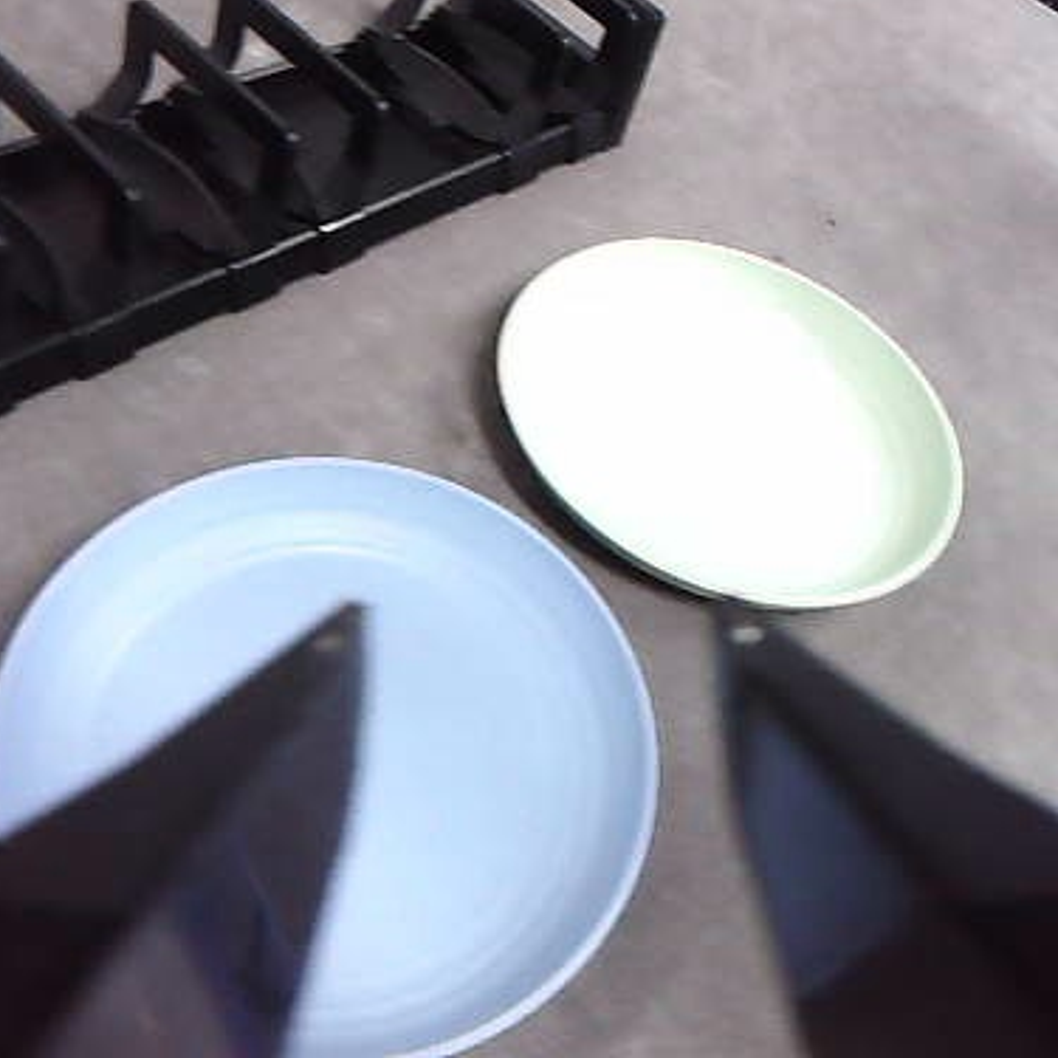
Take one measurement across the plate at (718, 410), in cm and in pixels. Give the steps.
Real size ≈ 20.2 cm
Edge pixels: (508, 314), (949, 534)
Apparent size = √((949 - 508)² + (534 - 314)²) = 493 px
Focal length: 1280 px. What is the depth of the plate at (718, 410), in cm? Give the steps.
Depth = focal length × real size / apparent size = 1280 × 20.2 / 493 = 52.4 cm
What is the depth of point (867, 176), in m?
0.719
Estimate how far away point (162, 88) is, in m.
0.579
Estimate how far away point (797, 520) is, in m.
0.524
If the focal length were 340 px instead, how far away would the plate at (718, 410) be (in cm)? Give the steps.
Depth = focal length × real size / apparent size = 340 × 20.2 / 493 = 13.9 cm
